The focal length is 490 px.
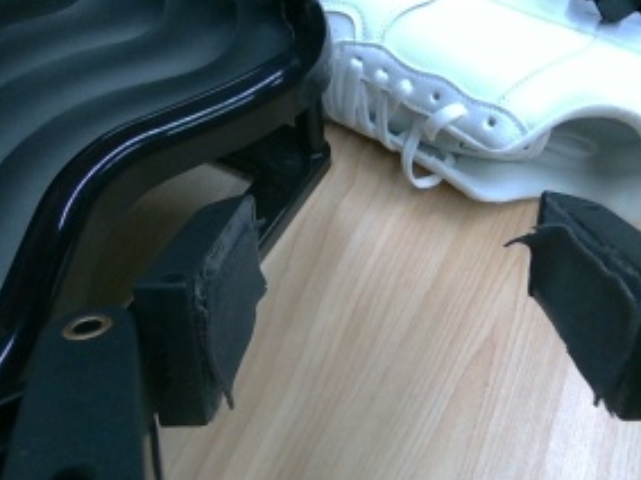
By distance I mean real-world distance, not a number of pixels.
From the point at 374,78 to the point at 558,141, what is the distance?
0.105m

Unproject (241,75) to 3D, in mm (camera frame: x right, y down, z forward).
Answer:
(-30, -64, 193)

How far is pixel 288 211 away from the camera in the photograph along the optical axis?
0.280m

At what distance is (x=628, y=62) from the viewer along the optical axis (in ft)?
0.754

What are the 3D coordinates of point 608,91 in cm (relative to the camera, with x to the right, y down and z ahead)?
(13.8, -7.1, 22.2)

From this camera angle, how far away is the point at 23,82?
18.4cm

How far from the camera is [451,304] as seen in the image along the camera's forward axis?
0.250 meters

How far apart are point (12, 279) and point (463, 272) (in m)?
0.201

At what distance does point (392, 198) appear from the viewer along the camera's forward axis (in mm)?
291

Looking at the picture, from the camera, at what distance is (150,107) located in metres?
0.183

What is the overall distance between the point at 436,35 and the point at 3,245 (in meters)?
0.203

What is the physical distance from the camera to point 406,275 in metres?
0.261

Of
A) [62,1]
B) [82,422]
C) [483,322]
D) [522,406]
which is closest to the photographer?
[82,422]

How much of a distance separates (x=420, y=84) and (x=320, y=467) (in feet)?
0.609

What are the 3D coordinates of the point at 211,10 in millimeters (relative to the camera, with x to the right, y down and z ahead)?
(-47, -100, 215)

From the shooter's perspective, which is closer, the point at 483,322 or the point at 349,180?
the point at 483,322

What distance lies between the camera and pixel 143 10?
0.208 metres

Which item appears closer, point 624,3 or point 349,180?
point 624,3

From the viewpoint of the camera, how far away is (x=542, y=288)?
0.330ft

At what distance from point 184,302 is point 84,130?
12.9 centimetres

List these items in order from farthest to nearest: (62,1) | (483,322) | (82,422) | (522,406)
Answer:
(483,322) > (522,406) > (62,1) > (82,422)

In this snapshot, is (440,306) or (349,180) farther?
(349,180)

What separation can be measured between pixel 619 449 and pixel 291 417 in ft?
0.483
